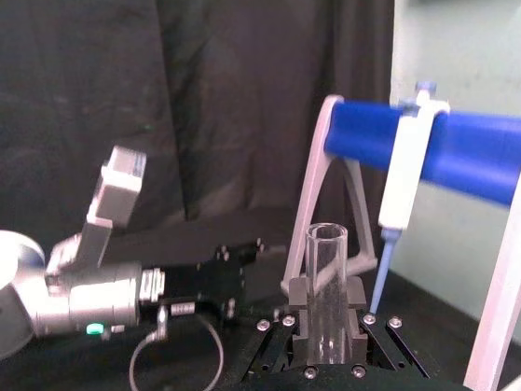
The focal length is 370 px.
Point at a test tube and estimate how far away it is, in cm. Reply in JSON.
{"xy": [332, 275], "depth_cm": 13.7}
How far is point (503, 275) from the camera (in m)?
0.276
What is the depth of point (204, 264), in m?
0.375
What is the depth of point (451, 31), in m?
0.751
